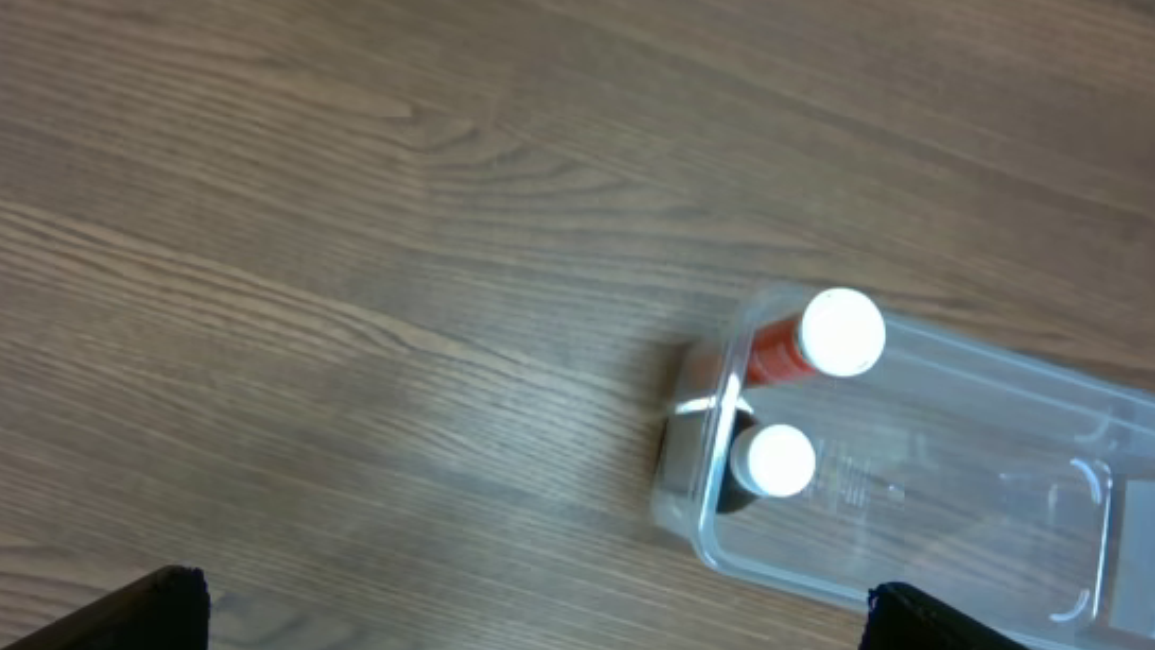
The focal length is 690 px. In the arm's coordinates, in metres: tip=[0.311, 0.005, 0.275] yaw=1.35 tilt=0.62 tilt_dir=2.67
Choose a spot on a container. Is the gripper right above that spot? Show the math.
Container: pixel (1009, 489)
Spot straight below the gripper: (439, 500)
Gap right in the picture ≈ 0.353 m
Gap up in the picture ≈ 0.006 m
Picture right, in the arm's axes = (cos(yaw), sin(yaw)) = (cos(1.35), sin(1.35)) = (0.219, 0.976)
Picture up, in the arm's axes = (-sin(yaw), cos(yaw)) = (-0.976, 0.219)
Move = gap right · picture right + gap up · picture up = 0.353 · (0.219, 0.976) + 0.006 · (-0.976, 0.219) = (0.071, 0.346) m
Target = tip + move = (0.311, 0.005) + (0.071, 0.346) = (0.382, 0.351) m
Distance to move = √(0.071² + 0.346²) = 0.353 m
Lined up (within 0.02 m)? 0.353 ≥ 0.02, so no
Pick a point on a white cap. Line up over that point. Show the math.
White cap: pixel (843, 321)
Spot straight below the gripper: (439, 500)
Gap right in the picture ≈ 0.147 m
Gap up in the picture ≈ 0.075 m
Picture right, in the arm's axes = (cos(yaw), sin(yaw)) = (cos(1.35), sin(1.35)) = (0.219, 0.976)
Picture up, in the arm's axes = (-sin(yaw), cos(yaw)) = (-0.976, 0.219)
Move = gap right · picture right + gap up · picture up = 0.147 · (0.219, 0.976) + 0.075 · (-0.976, 0.219) = (-0.041, 0.160) m
Target = tip + move = (0.311, 0.005) + (-0.041, 0.160) = (0.270, 0.165) m
Distance to move = √((-0.041)² + 0.160²) = 0.165 m
Lined up before moving (within 0.02 m)? 0.165 ≥ 0.02, so no
